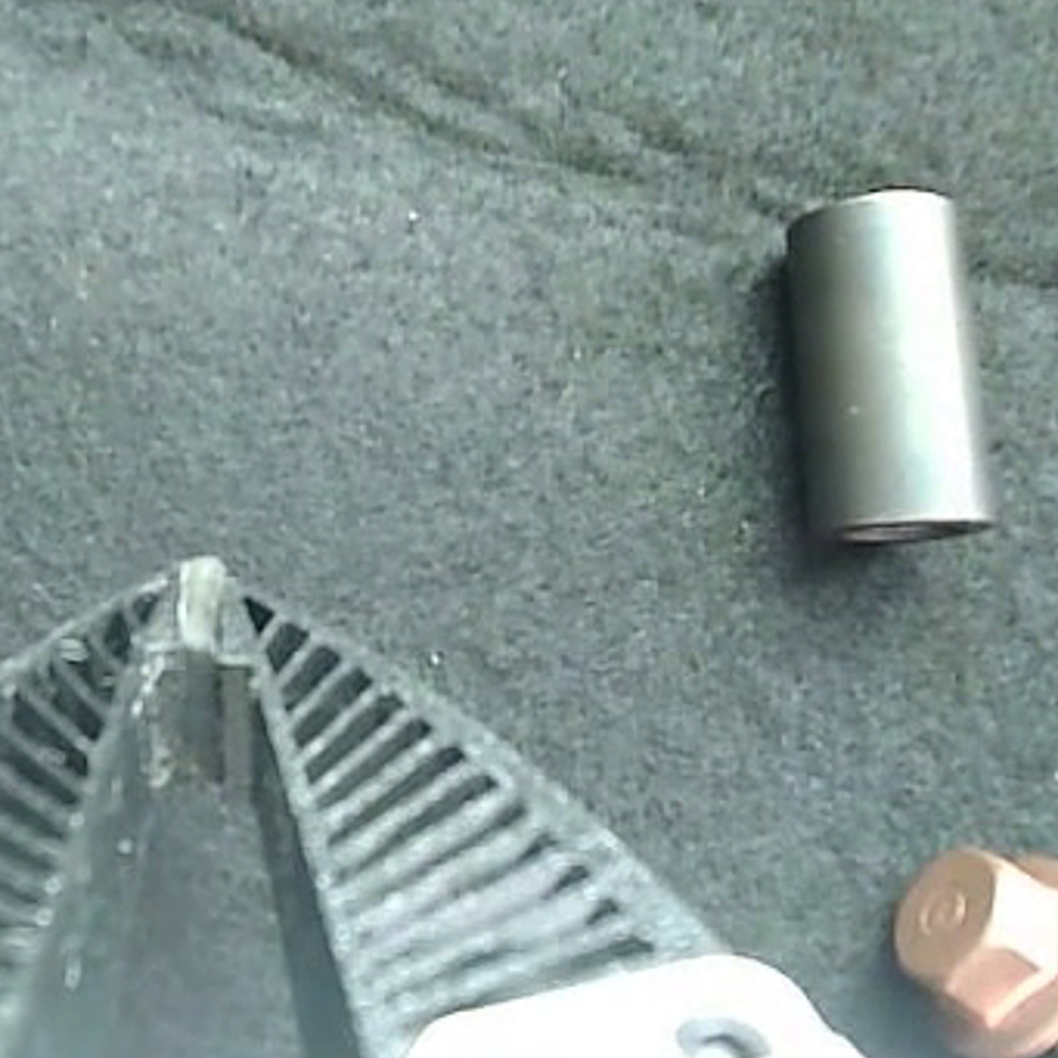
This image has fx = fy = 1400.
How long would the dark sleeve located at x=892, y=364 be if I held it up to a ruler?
approximately 0.033m
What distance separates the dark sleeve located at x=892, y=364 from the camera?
approximately 0.134m
